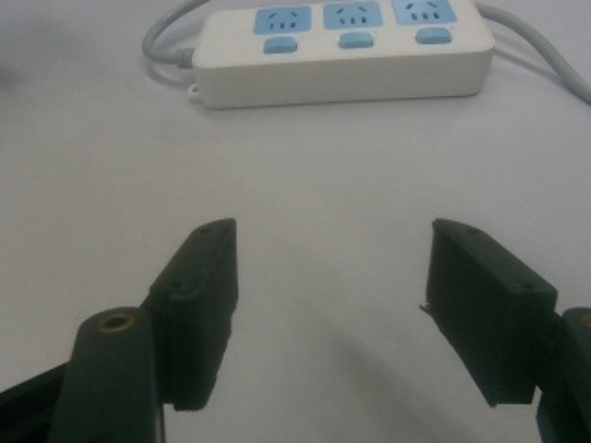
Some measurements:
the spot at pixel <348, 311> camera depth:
0.154 m
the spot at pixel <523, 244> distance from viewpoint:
0.166 m
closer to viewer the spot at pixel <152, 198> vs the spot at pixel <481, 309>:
the spot at pixel <481, 309>
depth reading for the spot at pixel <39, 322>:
0.160 m
